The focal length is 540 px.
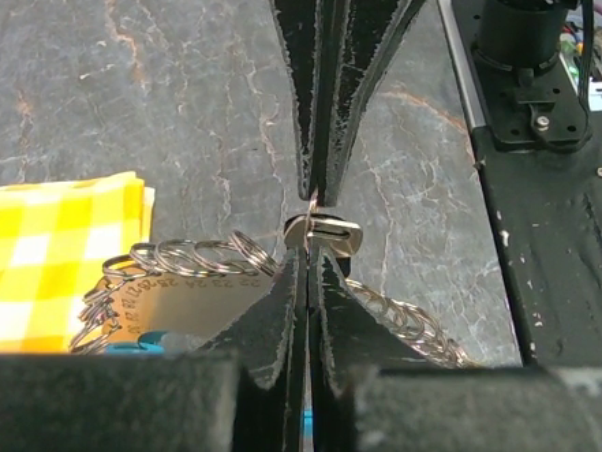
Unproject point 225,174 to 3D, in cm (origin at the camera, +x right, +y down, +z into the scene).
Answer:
(-5.5, -3.8, 39.3)

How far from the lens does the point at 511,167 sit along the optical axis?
36.8 cm

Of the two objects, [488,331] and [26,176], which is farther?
[26,176]

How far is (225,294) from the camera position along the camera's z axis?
0.174m

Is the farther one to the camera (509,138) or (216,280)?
(509,138)

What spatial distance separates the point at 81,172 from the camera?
407mm

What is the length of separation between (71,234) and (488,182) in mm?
286

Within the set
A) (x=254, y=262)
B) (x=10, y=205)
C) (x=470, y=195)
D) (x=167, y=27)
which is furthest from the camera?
(x=167, y=27)

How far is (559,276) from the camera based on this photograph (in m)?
0.320

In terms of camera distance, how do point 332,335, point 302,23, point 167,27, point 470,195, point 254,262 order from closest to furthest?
point 332,335, point 302,23, point 254,262, point 470,195, point 167,27

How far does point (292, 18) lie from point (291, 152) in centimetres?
28.0

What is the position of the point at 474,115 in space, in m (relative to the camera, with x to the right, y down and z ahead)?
(0.132, -0.084, 0.400)

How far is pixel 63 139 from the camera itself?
1.407 feet

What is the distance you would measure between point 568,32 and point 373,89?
383mm

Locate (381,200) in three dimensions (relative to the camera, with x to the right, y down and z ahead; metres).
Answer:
(0.055, -0.018, 0.366)

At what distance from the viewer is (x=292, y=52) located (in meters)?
0.126

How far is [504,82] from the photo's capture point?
401 mm

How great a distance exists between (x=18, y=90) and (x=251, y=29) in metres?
0.215

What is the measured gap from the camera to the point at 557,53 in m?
0.407

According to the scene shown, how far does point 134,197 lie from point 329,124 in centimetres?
25.9

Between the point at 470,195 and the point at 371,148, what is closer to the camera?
the point at 470,195

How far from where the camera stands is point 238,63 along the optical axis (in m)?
0.464

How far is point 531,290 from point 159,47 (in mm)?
378
